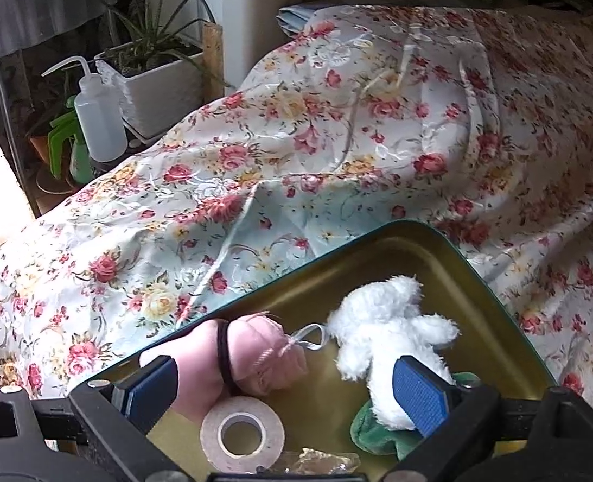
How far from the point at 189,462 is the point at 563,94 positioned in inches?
18.70

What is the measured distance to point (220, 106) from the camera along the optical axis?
368 millimetres

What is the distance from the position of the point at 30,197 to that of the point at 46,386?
57.4 cm

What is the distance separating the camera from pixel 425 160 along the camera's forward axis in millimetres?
302

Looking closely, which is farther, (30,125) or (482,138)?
(30,125)

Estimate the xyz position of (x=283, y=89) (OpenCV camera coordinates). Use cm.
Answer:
(-1.1, -13.3, 33.8)

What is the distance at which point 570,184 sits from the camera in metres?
0.33

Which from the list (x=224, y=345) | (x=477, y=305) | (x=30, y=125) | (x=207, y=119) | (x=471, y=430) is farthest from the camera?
(x=30, y=125)

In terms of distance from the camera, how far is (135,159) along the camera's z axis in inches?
15.01

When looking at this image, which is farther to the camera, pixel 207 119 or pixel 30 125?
pixel 30 125

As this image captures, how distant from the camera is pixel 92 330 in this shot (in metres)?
0.26

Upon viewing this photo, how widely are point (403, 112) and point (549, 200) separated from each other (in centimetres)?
16.3

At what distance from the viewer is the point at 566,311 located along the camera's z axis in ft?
0.95

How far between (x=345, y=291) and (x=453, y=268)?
0.278ft

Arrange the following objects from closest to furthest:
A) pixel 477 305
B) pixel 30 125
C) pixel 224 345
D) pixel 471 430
1. pixel 471 430
2. pixel 224 345
3. pixel 477 305
4. pixel 30 125

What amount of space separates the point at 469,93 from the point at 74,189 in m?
0.72

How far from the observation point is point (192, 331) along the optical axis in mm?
228

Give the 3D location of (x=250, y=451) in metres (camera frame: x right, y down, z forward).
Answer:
(-0.026, 0.121, 0.211)

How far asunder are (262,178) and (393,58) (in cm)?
15.4

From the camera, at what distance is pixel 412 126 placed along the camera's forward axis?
318 millimetres

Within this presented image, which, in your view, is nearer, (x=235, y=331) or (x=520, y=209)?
(x=235, y=331)

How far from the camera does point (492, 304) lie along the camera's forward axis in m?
0.27

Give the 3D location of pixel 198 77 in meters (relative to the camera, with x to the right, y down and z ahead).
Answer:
(-0.132, -0.226, 0.516)
